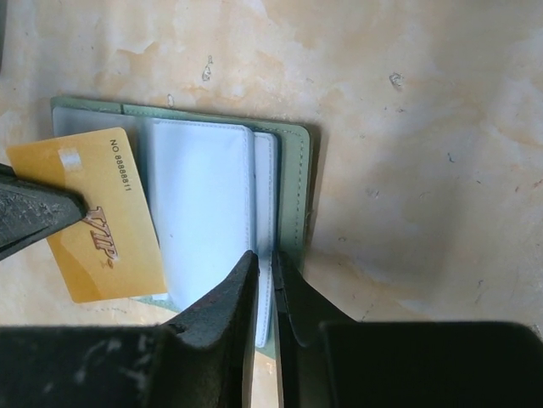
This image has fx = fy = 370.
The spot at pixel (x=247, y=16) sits 0.14 meters from the camera.
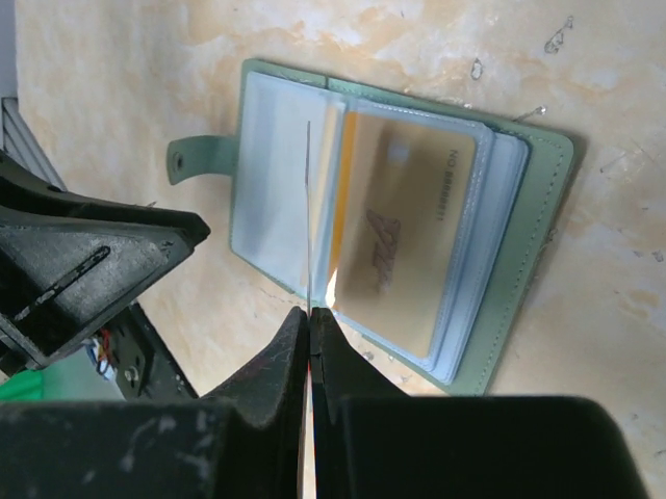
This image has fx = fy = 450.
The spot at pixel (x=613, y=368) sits 0.14 meters from the camera.
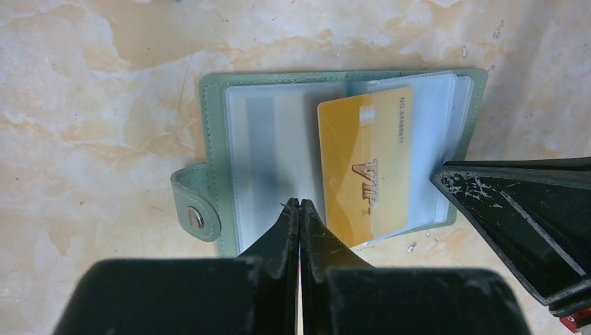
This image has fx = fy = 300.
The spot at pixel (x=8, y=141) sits 0.12 meters from the camera.
